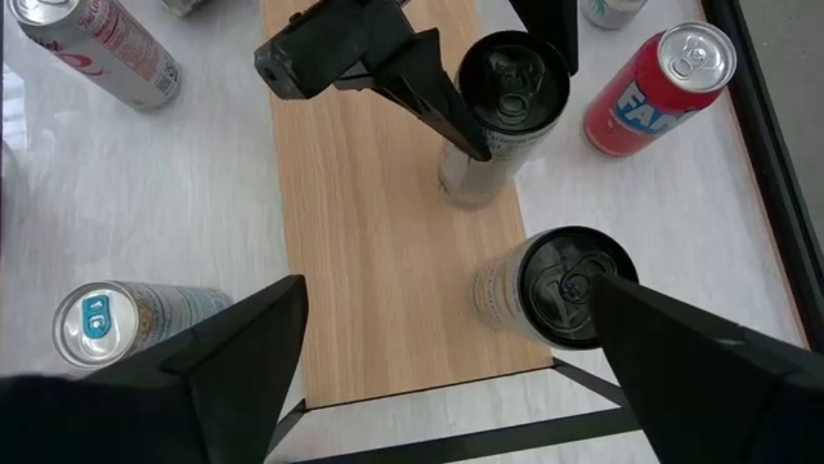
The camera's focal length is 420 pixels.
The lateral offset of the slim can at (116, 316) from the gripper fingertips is nineteen centimetres left.
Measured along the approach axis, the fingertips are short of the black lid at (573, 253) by eight centimetres.
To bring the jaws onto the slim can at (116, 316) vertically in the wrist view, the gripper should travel eight centimetres down.
